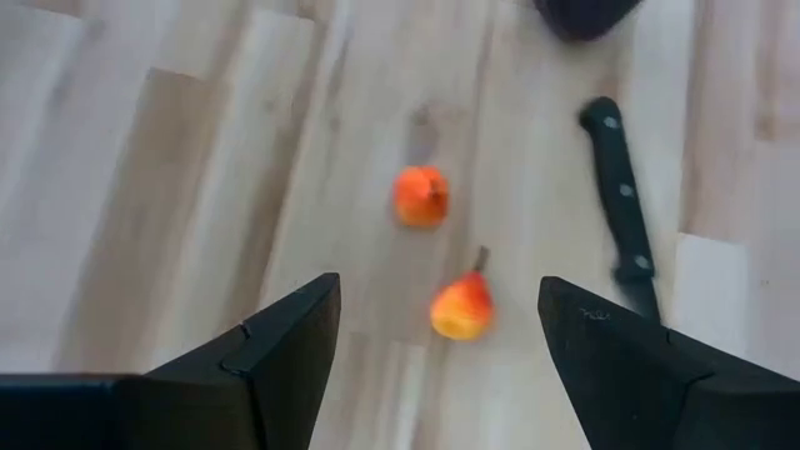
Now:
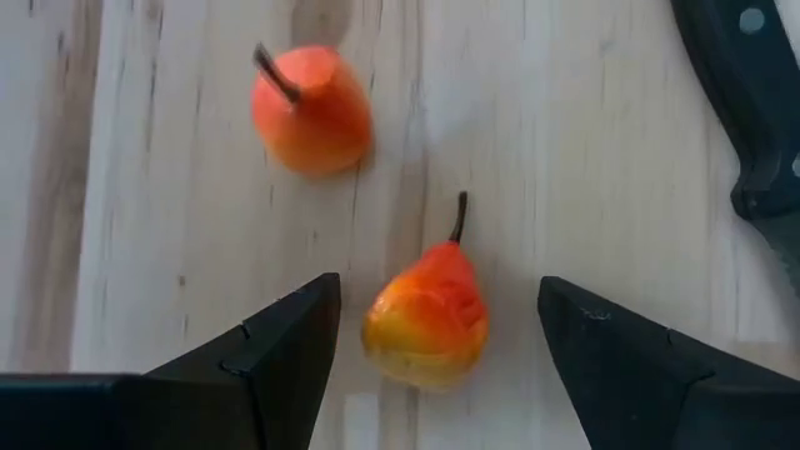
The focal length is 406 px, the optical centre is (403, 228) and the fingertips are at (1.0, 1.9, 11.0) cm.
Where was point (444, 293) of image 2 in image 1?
[472, 296]
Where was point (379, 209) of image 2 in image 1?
[440, 249]
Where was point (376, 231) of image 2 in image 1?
[437, 261]
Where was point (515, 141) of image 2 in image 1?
[511, 224]
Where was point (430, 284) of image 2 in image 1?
[466, 291]
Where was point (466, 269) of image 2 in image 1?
[484, 285]
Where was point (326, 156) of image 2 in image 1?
[426, 221]
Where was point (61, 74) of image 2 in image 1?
[277, 146]
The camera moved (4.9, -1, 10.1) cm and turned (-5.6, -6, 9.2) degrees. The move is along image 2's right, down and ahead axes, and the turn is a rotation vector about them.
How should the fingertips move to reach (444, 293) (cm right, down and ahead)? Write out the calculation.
Same point in image 1: (472, 296)
Lens distortion: small
Without the rotation = (472, 296) rotated by (5.6, 6, -9.2) degrees = (523, 242)
Parallax in x = 523 - 444 = 79 px
Pixels from centre = 523 - 403 = 120 px
Depth = (focal length · move right - pixels from centre · move ahead) / parallax = (406 · 4.9 - 120 · 10.1) / 79 = (1989.4 - 1212) / 79 = 777.4 / 79 = 9.8 cm
Right of the camera = (x - centre x) · depth / focal length = (444 - 403) · 9.8 / 406 = 1.0 cm
Down from the camera = (y - centre y) · depth / focal length = (293 - 228) · 9.8 / 406 = 1.6 cm
From the fingertips = (right, down, depth) - fingertips = (1.0, 1.6, 9.8) - (1.0, 1.9, 11.0) = (0.0, -0.3, -1.2) cm
Between the fingers? yes
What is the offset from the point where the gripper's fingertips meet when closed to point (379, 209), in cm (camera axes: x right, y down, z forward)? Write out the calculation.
Same point in image 1: (440, 249)
Lens distortion: small
Without the rotation = (440, 249) rotated by (5.6, 6, -9.2) degrees = (483, 200)
Parallax in x = 483 - 379 = 104 px
Pixels from centre = 483 - 403 = 80 px
Depth = (focal length · move right - pixels from centre · move ahead) / parallax = (406 · 4.9 - 80 · 10.1) / 104 = (1989.4 - 808) / 104 = 1181.4 / 104 = 11.4 cm
Right of the camera = (x - centre x) · depth / focal length = (379 - 403) · 11.4 / 406 = -0.7 cm
Down from the camera = (y - centre y) · depth / focal length = (209 - 228) · 11.4 / 406 = -0.5 cm
From the fingertips = (right, down, depth) - fingertips = (-0.7, -0.5, 11.4) - (1.0, 1.9, 11.0) = (-1.7, -2.4, 0.4) cm
Between the fingers? no
